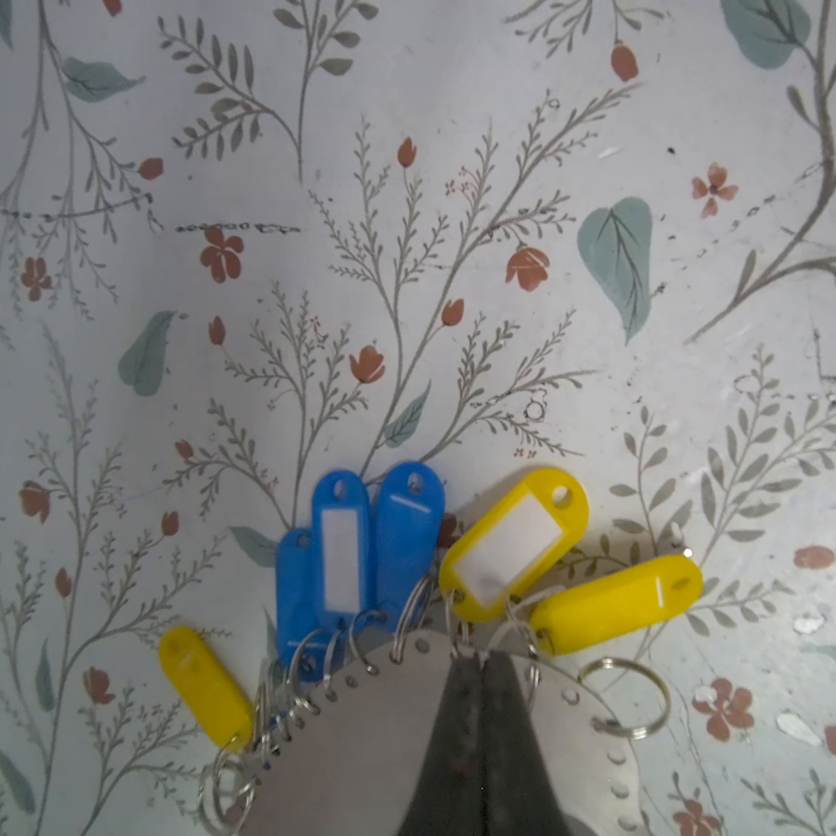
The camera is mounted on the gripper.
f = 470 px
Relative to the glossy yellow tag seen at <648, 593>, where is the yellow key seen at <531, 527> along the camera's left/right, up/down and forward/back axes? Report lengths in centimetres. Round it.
left 3, then up 1, then forward 1

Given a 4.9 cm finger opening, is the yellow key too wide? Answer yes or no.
no

